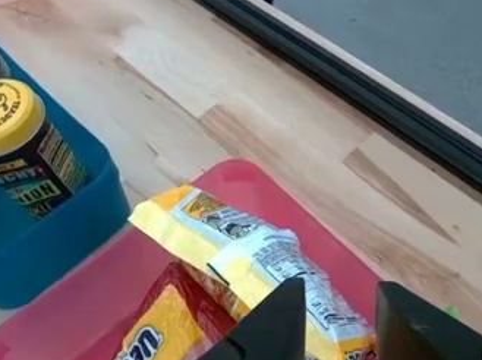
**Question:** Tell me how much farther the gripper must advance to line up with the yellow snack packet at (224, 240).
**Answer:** approximately 9.3 cm

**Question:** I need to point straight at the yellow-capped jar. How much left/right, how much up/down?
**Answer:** left: 16.9 cm, up: 1.0 cm

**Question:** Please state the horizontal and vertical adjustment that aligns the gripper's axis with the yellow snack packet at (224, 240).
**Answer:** left: 4.2 cm, down: 2.4 cm

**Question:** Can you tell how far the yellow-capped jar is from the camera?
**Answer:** approximately 25.2 cm

